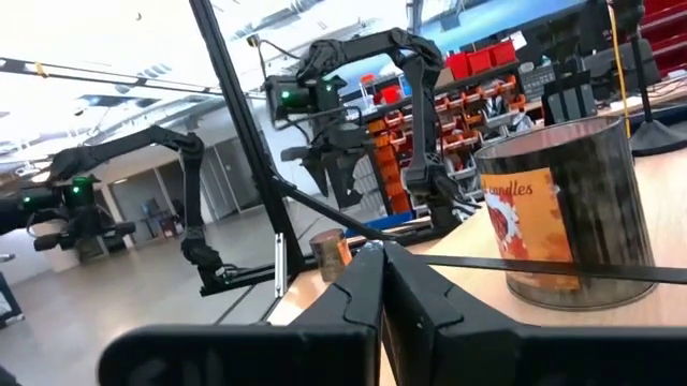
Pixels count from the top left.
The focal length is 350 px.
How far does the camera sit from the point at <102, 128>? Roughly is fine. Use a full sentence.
The point at <102, 128> is at a depth of 15 feet.
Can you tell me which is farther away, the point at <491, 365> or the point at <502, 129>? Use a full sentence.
In this photo, of the point at <491, 365> and the point at <502, 129>, the more distant one is the point at <502, 129>.
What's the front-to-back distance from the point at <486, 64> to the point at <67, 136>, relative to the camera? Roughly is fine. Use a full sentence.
In this image, the point at <67, 136> is behind the point at <486, 64> by roughly 7 feet.
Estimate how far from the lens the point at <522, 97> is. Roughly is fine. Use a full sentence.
The z-distance from the camera to the point at <522, 97> is 8 feet.
